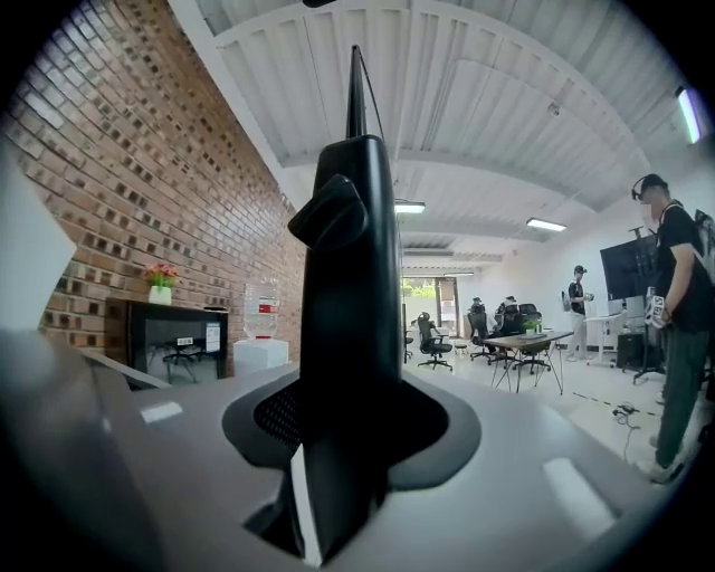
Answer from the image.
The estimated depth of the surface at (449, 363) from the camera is 8.6 ft.
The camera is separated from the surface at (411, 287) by 13.0 ft.
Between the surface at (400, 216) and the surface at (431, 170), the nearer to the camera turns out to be the surface at (431, 170).
